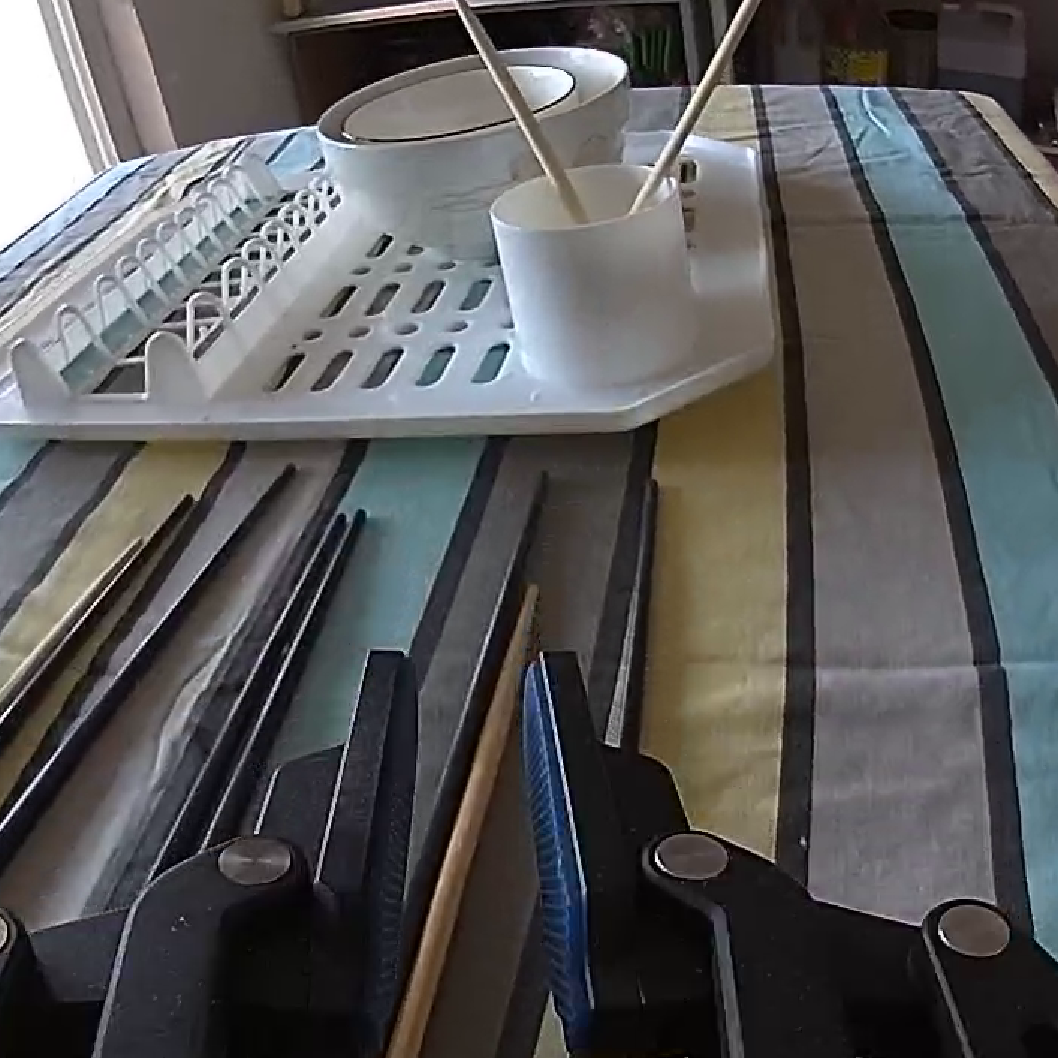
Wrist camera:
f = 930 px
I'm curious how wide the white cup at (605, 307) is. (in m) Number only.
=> 0.063
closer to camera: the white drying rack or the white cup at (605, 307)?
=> white cup
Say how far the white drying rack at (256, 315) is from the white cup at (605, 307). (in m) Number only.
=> 0.178
